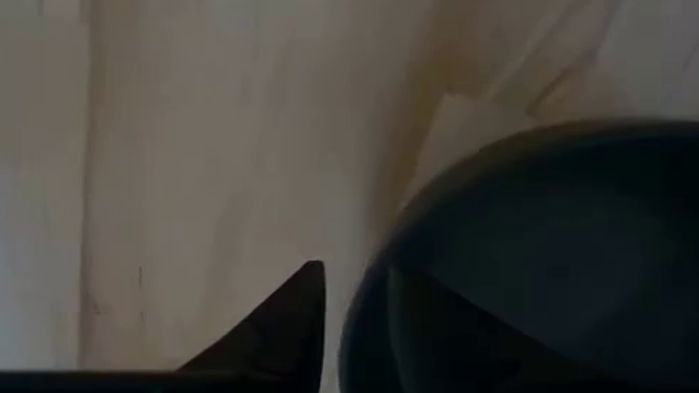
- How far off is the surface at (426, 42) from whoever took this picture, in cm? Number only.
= 17.5
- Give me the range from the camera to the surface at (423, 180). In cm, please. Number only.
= 19.6
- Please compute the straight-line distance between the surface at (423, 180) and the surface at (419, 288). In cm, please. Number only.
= 11.1
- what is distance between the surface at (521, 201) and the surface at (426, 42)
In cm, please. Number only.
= 7.1
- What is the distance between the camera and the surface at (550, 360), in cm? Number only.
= 6.4
